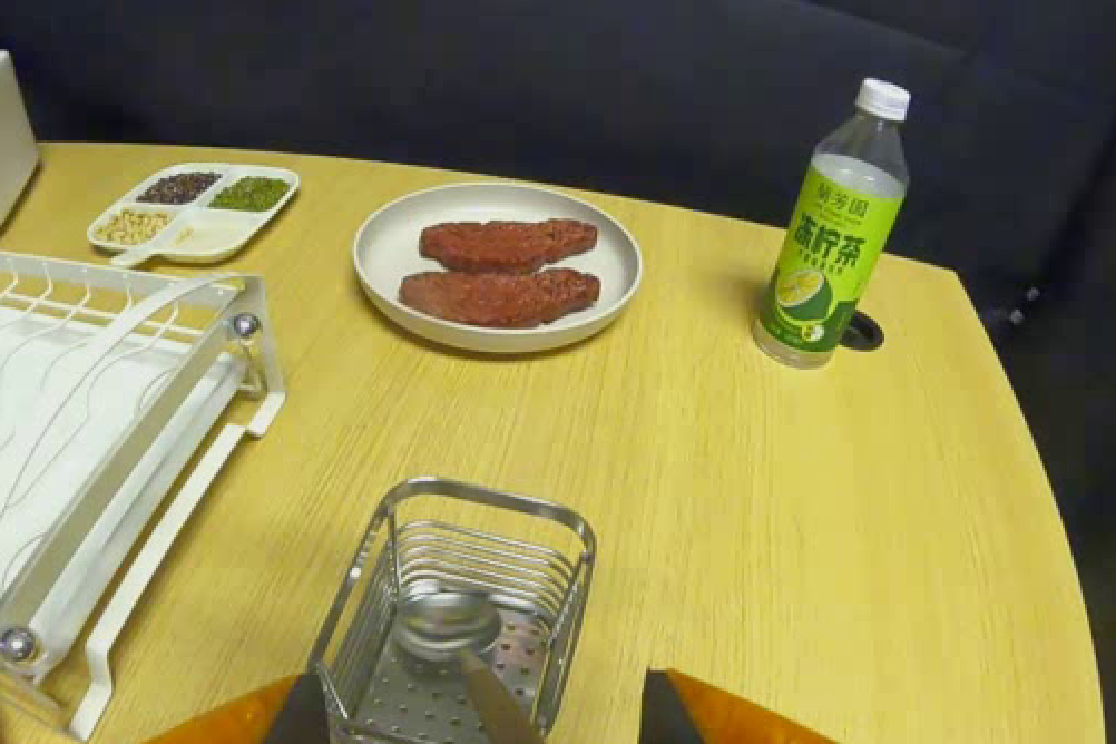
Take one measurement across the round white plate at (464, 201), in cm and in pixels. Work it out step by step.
True span ≈ 19.7 cm
Opposite edges: (355, 268), (642, 268)
Apparent span = 642 − 355 = 287 px
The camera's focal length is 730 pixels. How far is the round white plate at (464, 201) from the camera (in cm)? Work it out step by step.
Depth = focal length × true span / apparent span = 730 × 19.7 / 287 = 50.1 cm
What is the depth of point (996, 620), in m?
0.305
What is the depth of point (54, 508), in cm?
32.4
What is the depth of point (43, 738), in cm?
23.6
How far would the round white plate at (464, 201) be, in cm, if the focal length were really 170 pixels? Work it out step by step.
Depth = focal length × true span / apparent span = 170 × 19.7 / 287 = 11.7 cm
